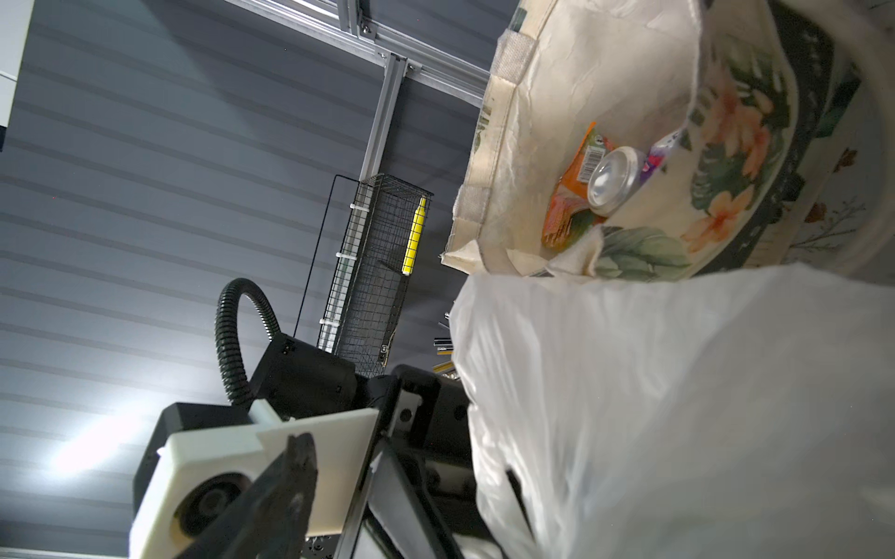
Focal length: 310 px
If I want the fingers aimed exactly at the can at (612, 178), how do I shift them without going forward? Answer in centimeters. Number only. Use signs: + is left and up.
[-15.9, 3.4]
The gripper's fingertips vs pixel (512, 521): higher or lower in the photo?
higher
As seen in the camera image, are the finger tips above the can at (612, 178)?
no
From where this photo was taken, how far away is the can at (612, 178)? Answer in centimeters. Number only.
26.9
